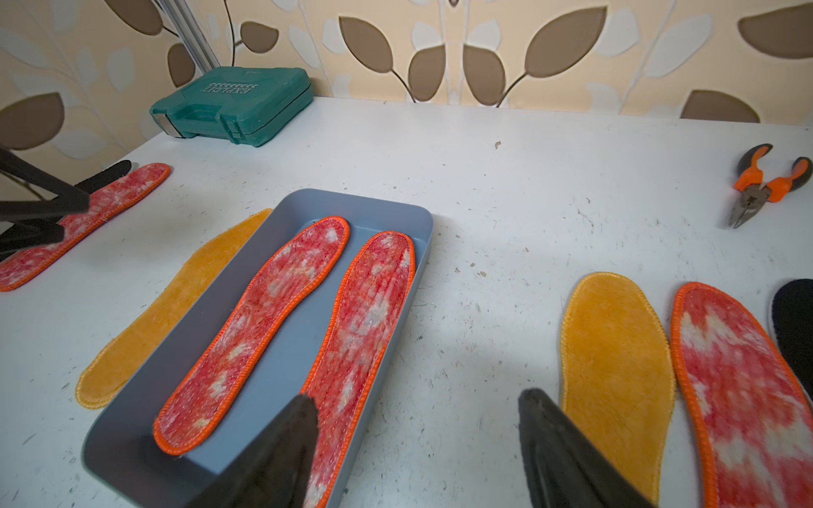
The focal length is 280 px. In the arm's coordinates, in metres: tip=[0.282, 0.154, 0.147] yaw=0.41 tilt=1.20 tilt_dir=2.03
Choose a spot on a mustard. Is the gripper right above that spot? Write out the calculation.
Mustard: at (616, 365)
Spot straight below the gripper: (438, 470)
Offset right in the picture ≈ 0.141 m
Offset up in the picture ≈ 0.061 m
Picture right, in the arm's axes = (cos(yaw), sin(yaw)) = (cos(0.41), sin(0.41)) = (0.917, 0.399)
Picture up, in the arm's axes = (-sin(yaw), cos(yaw)) = (-0.399, 0.917)
Move = offset right × picture right + offset up × picture up = 0.141 × (0.917, 0.399) + 0.061 × (-0.399, 0.917) = (0.105, 0.112) m
New position = tip + move = (0.282, 0.154) + (0.105, 0.112) = (0.387, 0.266) m
Length of the move = √(0.105² + 0.112²) = 0.154 m
Lined up (within 0.02 m)? 0.154 ≥ 0.02, so no
